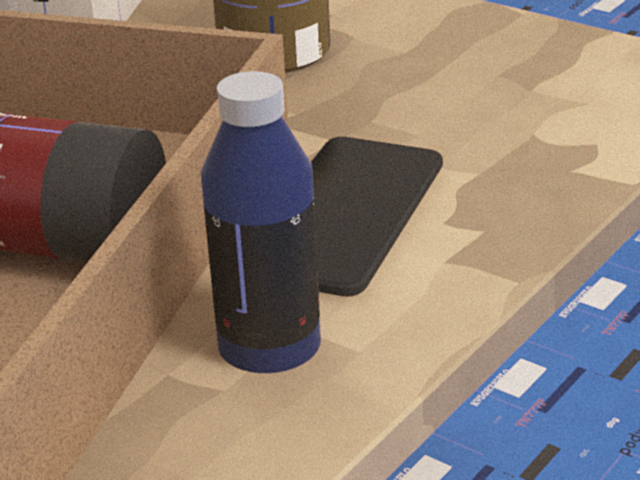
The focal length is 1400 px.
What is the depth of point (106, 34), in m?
0.88
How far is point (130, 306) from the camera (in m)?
0.68
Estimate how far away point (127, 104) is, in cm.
90.8
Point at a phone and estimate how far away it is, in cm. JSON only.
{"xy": [364, 206], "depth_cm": 81.1}
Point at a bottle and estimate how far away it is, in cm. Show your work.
Pixel: (260, 231)
Endpoints: (250, 72), (268, 373)
Span in pixels = sqrt((268 - 250)^2 + (373 - 72)^2) = 302 px
Actual span ≈ 15.1 cm
Distance = focal length * actual span / span in pixels = 1400 * 15.1 / 302 = 70.0 cm
